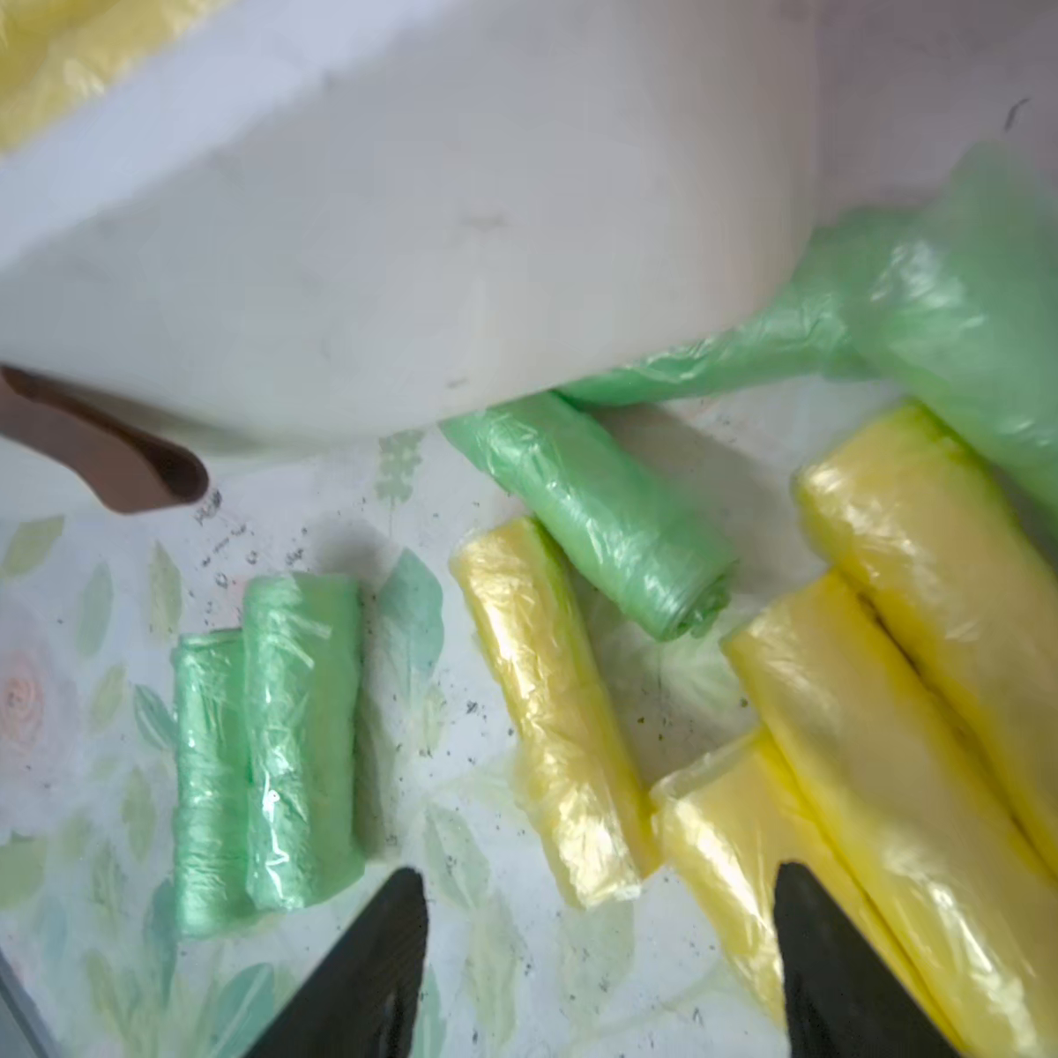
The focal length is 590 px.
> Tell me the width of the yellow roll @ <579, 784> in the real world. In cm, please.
Close to 2.8 centimeters.
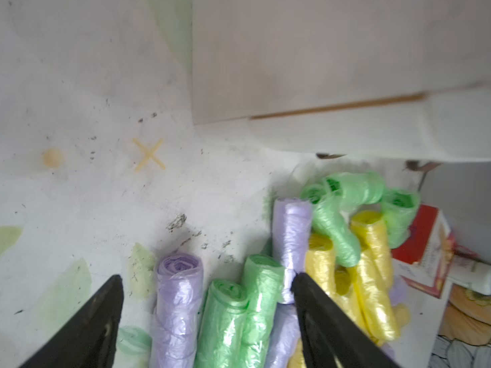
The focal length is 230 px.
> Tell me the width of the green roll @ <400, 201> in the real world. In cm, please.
Close to 3.8 centimeters.
